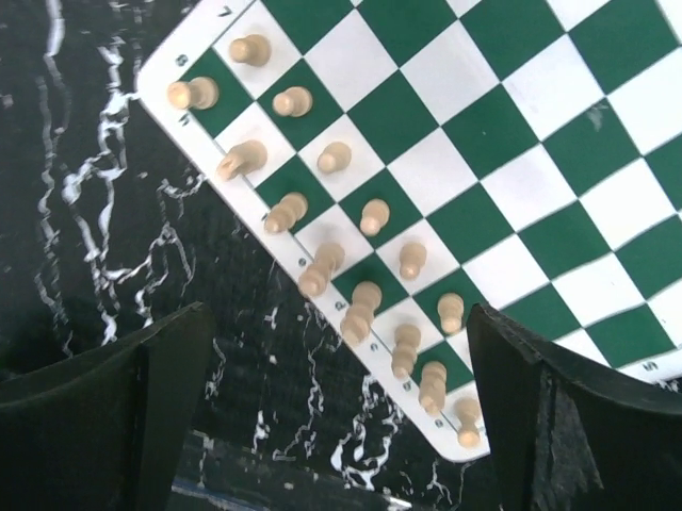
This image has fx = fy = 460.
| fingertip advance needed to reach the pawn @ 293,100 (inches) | 5.2 |
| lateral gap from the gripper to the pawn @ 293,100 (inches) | left: 1.0 |
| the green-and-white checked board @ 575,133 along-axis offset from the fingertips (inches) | 4.6 |
